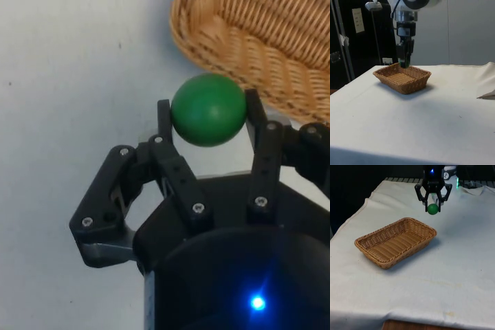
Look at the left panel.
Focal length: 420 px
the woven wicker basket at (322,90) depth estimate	36 cm.
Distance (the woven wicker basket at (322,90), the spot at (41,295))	45 cm.
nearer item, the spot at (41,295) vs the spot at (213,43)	The spot at (213,43).
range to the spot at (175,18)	30 cm.
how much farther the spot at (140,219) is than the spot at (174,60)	11 cm.
